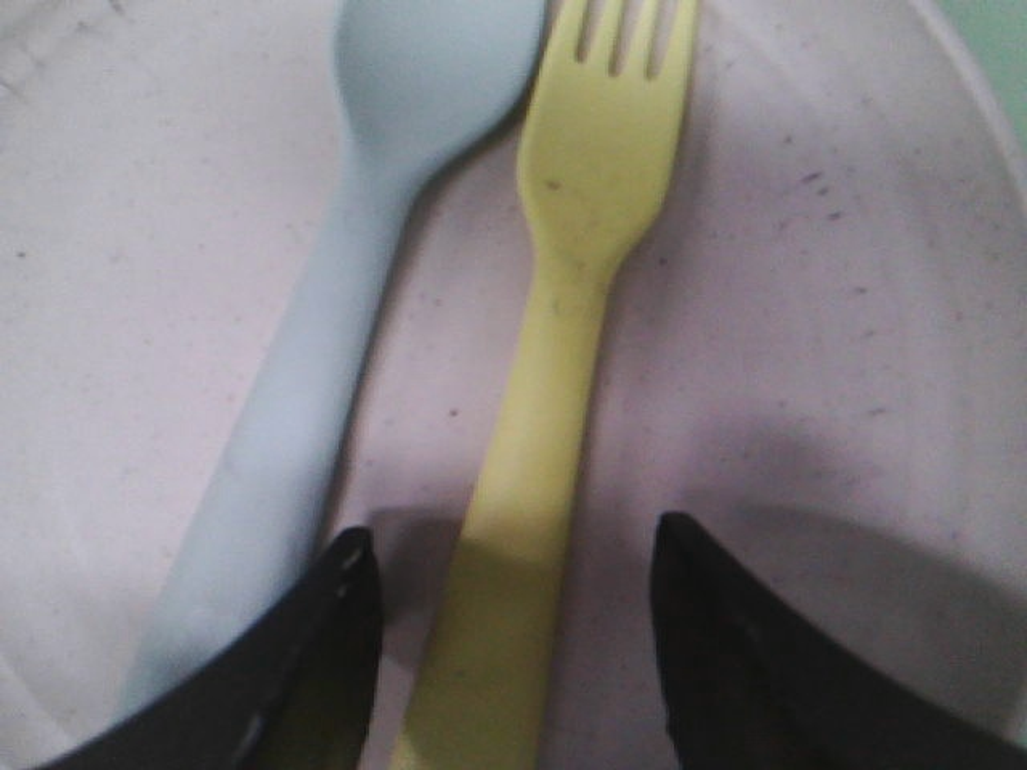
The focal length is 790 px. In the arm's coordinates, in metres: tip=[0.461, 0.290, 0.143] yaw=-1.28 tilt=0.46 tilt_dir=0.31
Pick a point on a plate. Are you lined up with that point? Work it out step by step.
Plate: pixel (811, 377)
Spot straight below the gripper: (529, 581)
Offset right in the image: about 0.049 m
Offset up in the image: about 0.031 m
Image right, in the arm's axes = (cos(yaw), sin(yaw)) = (cos(-1.28), sin(-1.28)) = (0.287, -0.958)
Image up, in the arm's axes = (-sin(yaw), cos(yaw)) = (0.958, 0.287)
Move = offset right * image right + offset up * image up = 0.049 * (0.287, -0.958) + 0.031 * (0.958, 0.287) = (0.044, -0.038) m
Target = tip + move = (0.461, 0.290) + (0.044, -0.038) = (0.505, 0.252) m
Distance to move = sqrt(0.044^2 + (-0.038)^2) = 0.058 m
Lined up (within 0.02 m)? 0.058 >= 0.02, so no
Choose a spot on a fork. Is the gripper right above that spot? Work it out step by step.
Fork: pixel (604, 111)
Spot straight below the gripper: (529, 581)
Offset right in the image: about 0.014 m
Offset up in the image: about 0.073 m
Image right, in the arm's axes = (cos(yaw), sin(yaw)) = (cos(-1.28), sin(-1.28)) = (0.287, -0.958)
Image up, in the arm's axes = (-sin(yaw), cos(yaw)) = (0.958, 0.287)
Move = offset right * image right + offset up * image up = 0.014 * (0.287, -0.958) + 0.073 * (0.958, 0.287) = (0.074, 0.008) m
Target = tip + move = (0.461, 0.290) + (0.074, 0.008) = (0.535, 0.298) m
Distance to move = sqrt(0.074^2 + 0.008^2) = 0.074 m
Lined up (within 0.02 m)? 0.074 >= 0.02, so no
